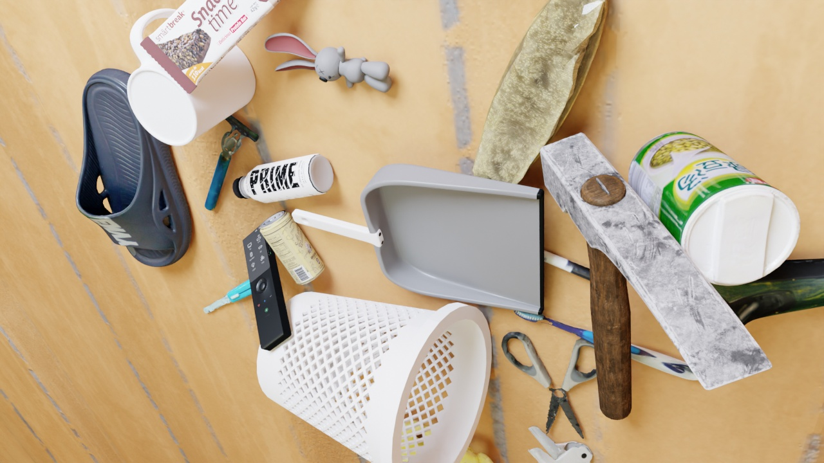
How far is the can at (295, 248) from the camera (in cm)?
66.5
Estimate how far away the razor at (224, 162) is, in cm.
65.1
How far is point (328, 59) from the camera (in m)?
0.501
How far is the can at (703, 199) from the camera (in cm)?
40.2
